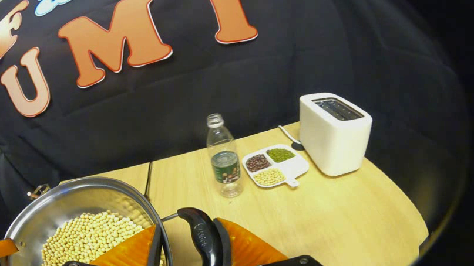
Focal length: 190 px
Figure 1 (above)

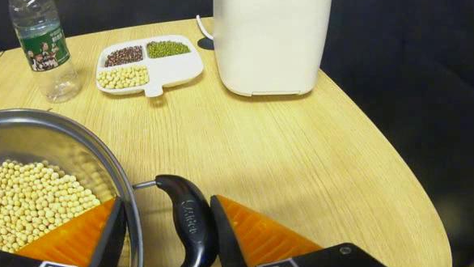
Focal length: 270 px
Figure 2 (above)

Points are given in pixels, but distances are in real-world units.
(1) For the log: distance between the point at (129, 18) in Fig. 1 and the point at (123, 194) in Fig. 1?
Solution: About 586 mm
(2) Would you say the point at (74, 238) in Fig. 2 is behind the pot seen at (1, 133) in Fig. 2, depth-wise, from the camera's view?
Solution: No
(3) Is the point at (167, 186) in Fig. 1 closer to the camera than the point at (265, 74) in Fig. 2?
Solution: No
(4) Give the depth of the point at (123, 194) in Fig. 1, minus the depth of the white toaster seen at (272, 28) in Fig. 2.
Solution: -75 mm
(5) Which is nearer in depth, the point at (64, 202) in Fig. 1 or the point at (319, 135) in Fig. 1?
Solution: The point at (64, 202) in Fig. 1
